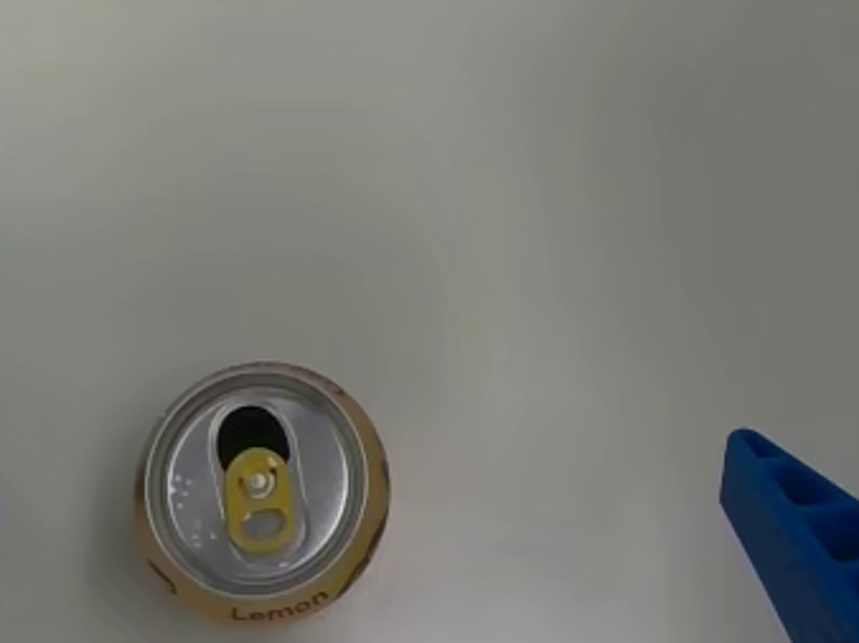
Would the can at (247, 491) go between two walls 30 millimetres apart? Write 1 for yes and 0 for no.

0

what is distance of the can at (247, 491) to the camera
In millimeters, please. A rough figure will do.

Somewhere near 245 millimetres.

